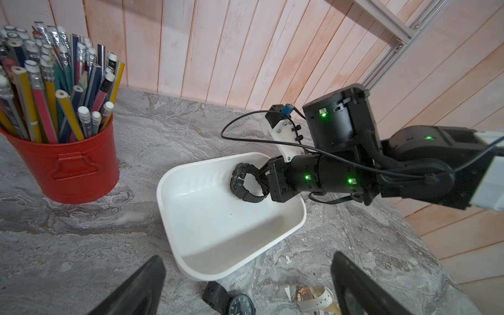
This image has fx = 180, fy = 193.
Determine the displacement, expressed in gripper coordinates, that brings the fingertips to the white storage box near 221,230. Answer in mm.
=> Left by 45 mm, down by 148 mm and forward by 158 mm
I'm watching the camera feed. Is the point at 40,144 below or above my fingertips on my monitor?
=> Above
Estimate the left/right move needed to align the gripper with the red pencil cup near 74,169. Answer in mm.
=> Left by 202 mm
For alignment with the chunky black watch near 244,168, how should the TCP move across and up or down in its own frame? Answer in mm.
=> Left by 6 mm and down by 76 mm
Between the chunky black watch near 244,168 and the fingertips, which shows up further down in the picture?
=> The fingertips
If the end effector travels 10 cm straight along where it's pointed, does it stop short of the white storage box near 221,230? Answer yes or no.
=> Yes
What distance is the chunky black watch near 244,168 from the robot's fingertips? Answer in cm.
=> 24.4 cm
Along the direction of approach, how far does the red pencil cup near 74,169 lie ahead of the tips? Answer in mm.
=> 118 mm
